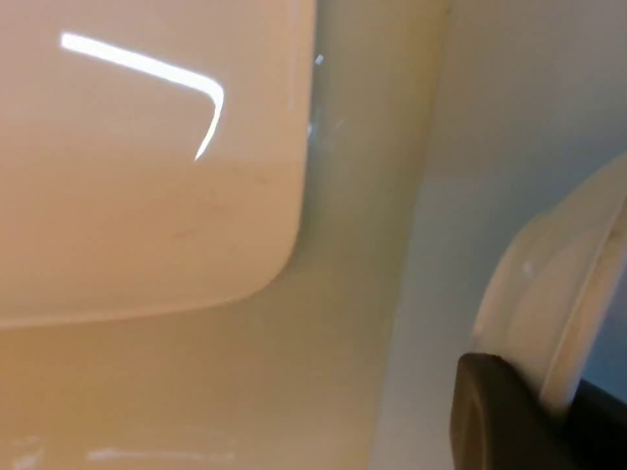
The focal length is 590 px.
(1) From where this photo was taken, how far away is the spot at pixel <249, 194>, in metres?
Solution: 0.236
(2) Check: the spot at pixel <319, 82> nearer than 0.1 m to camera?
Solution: No.
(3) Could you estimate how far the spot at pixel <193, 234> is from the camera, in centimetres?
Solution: 22.5
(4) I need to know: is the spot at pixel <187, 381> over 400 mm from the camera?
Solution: No.
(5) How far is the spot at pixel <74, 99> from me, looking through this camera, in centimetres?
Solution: 20.0
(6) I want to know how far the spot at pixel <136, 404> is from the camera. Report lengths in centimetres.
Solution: 22.1
